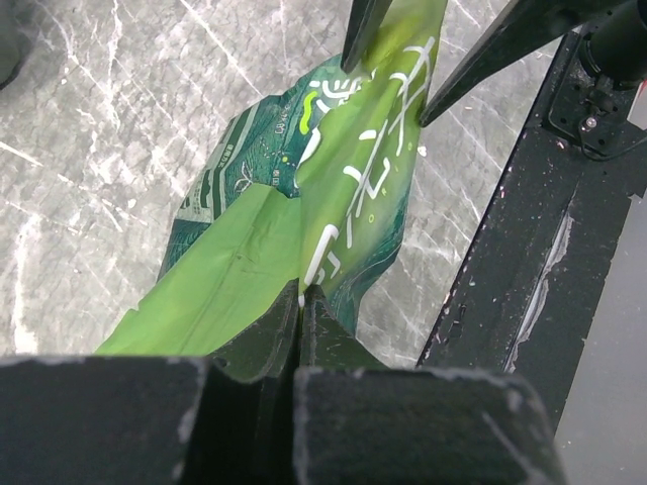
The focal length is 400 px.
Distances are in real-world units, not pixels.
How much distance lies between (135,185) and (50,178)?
65 millimetres

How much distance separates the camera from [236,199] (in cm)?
19.4

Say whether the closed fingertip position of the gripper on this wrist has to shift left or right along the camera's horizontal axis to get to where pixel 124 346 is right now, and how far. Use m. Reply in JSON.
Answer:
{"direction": "left", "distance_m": 0.080}

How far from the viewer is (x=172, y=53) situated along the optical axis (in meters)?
0.339

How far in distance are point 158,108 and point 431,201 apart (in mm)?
241

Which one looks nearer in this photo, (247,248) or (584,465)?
(247,248)

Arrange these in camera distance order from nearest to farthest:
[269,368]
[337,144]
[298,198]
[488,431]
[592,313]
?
1. [488,431]
2. [269,368]
3. [337,144]
4. [298,198]
5. [592,313]

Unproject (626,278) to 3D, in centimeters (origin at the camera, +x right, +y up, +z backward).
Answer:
(26.3, -2.9, -33.8)

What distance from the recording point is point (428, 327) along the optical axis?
313mm

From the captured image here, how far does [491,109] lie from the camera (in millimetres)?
363

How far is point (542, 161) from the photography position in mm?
356

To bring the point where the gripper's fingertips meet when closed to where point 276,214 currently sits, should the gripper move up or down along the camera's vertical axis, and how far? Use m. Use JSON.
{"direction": "up", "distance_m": 0.032}

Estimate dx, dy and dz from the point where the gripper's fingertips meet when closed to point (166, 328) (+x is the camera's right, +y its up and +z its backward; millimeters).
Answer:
(-60, -18, -18)

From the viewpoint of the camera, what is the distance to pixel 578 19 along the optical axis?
0.117 m

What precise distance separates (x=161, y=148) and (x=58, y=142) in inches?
3.14

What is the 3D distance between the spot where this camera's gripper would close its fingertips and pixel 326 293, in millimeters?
9

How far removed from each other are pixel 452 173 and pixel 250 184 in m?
0.210

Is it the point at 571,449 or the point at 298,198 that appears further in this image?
the point at 571,449

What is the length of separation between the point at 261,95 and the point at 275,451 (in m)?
0.324

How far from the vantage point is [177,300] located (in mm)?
171

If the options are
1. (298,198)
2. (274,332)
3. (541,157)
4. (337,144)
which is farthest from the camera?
(541,157)

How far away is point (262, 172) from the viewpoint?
7.83 inches

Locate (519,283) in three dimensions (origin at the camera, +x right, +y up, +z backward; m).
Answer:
(0.164, -0.032, -0.328)

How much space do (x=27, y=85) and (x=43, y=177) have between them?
8.2 centimetres

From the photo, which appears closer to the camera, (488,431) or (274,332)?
(488,431)

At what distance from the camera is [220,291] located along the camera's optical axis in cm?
17.0

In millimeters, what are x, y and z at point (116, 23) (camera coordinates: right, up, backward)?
(-178, 192, -339)
